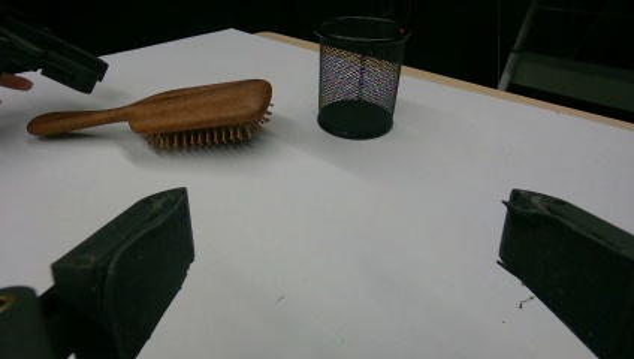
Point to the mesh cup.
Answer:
(361,74)

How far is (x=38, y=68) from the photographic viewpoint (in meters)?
0.293

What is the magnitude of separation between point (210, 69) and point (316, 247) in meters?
0.376

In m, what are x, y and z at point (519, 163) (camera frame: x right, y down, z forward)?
(0.187, -0.014, 0.297)

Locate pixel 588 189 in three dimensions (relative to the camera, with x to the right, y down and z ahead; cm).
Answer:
(22.6, 0.9, 26.8)

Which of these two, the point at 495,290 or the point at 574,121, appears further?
the point at 574,121

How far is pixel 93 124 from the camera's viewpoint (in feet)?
1.022

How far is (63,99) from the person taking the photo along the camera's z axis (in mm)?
397

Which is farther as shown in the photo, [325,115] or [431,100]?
[431,100]

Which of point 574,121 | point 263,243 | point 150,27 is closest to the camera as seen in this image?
point 263,243

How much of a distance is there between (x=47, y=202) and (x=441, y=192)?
1.021 ft

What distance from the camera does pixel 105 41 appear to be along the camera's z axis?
1.129 metres

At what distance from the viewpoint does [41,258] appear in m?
0.208

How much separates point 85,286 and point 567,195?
32.0 centimetres

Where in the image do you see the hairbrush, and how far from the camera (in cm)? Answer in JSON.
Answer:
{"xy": [172, 108], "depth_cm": 28.5}

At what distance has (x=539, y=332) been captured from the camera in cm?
17.2

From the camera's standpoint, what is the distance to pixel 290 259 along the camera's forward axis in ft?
0.690

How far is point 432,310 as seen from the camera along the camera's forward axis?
18.2 centimetres

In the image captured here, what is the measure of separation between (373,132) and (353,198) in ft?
0.320
